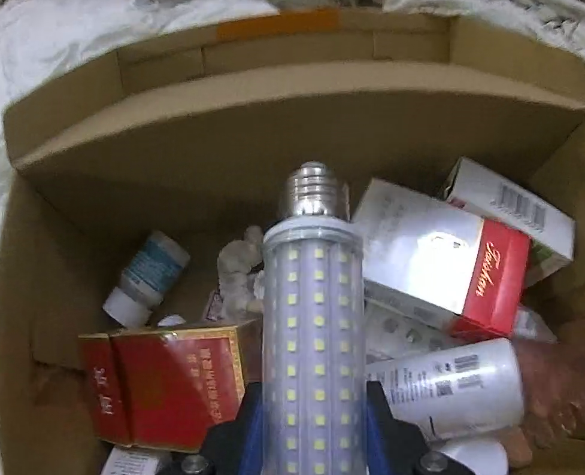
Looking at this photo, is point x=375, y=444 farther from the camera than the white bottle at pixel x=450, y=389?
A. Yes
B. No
B. No
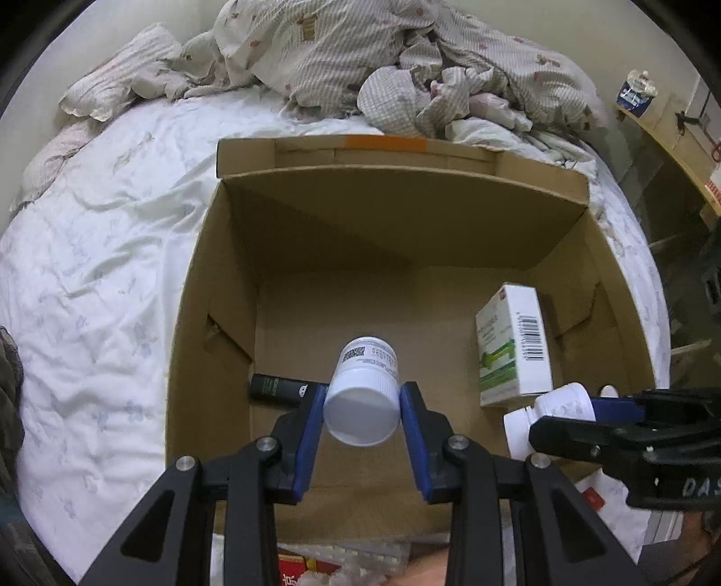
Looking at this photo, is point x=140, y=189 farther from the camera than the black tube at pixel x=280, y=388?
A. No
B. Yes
B. Yes
